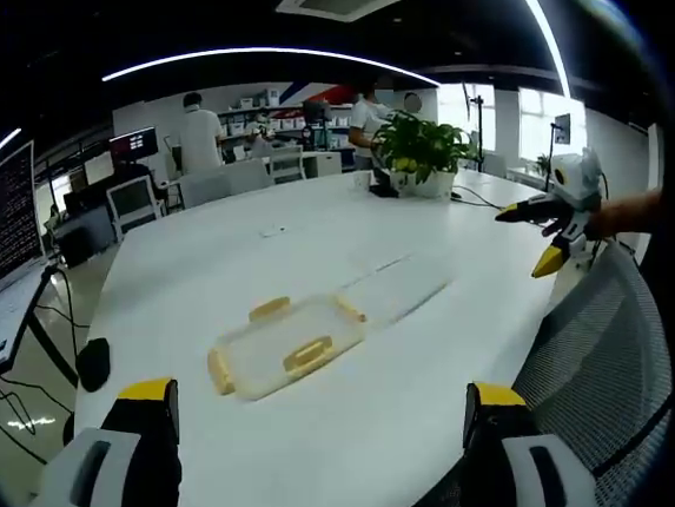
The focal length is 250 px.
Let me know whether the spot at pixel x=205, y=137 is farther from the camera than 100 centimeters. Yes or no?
Yes.

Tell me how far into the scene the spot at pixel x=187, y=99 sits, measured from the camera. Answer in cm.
202.9 centimeters.

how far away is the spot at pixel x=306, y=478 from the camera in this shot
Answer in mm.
144 millimeters.

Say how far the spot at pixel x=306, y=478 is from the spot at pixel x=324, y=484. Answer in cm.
1.6 centimeters.

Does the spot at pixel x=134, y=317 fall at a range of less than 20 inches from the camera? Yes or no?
Yes.

